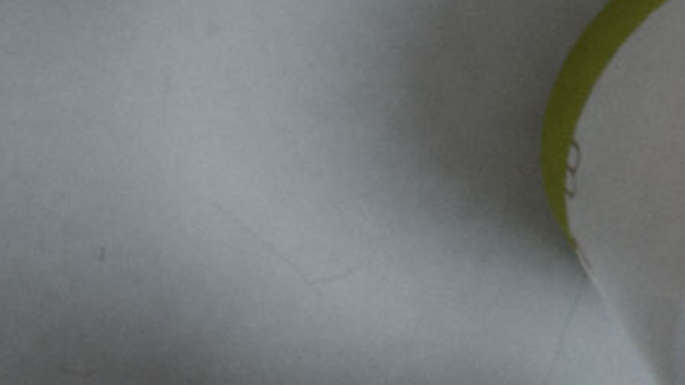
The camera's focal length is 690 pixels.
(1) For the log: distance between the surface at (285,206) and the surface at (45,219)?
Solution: 1.6 inches
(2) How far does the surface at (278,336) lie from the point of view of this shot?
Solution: Its depth is about 5.0 inches.
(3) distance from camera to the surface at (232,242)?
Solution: 4.7 inches.
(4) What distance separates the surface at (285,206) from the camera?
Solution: I'd say 4.6 inches.
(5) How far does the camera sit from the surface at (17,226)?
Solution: Somewhere near 4.7 inches.
